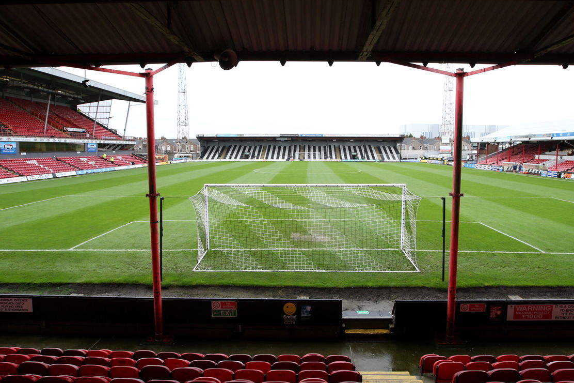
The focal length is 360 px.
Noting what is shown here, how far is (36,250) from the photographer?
42.7 feet

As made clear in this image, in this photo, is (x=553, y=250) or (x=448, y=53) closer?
(x=448, y=53)

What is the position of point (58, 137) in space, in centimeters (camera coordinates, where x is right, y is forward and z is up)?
(-2835, 4662, 672)

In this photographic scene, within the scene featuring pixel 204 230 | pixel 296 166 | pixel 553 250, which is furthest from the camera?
pixel 296 166

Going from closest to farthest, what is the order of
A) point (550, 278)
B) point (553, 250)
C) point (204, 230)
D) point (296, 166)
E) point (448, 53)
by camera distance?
1. point (448, 53)
2. point (550, 278)
3. point (553, 250)
4. point (204, 230)
5. point (296, 166)

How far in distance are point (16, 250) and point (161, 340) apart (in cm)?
911

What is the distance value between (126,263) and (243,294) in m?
4.53

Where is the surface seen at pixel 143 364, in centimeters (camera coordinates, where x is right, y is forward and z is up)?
(-197, 516, -239)

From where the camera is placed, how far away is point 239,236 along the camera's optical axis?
14.7 metres

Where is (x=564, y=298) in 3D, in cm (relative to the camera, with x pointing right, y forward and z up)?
(697, 875, -267)

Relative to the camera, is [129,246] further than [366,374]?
Yes

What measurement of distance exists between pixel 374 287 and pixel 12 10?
9.15 m

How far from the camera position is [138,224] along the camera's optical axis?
16769mm

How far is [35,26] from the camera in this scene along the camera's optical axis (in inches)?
222

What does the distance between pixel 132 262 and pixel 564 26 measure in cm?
1203

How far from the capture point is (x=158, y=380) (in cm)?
425

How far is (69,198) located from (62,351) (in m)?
21.6

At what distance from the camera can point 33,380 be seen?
427cm

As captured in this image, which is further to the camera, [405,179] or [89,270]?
[405,179]

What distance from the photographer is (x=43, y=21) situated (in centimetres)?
552

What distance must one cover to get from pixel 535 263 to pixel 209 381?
10.9m

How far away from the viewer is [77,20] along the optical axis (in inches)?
216

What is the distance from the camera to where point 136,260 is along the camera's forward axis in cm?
1196
